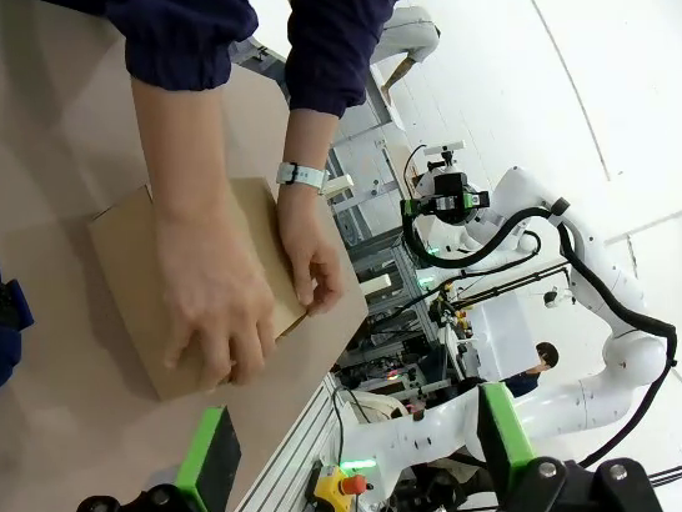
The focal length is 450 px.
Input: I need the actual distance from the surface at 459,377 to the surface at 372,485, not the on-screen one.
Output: ~1.81 meters
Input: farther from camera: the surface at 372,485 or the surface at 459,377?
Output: the surface at 459,377
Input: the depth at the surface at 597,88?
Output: ~3.41 meters
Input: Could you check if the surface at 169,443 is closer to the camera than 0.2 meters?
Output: no
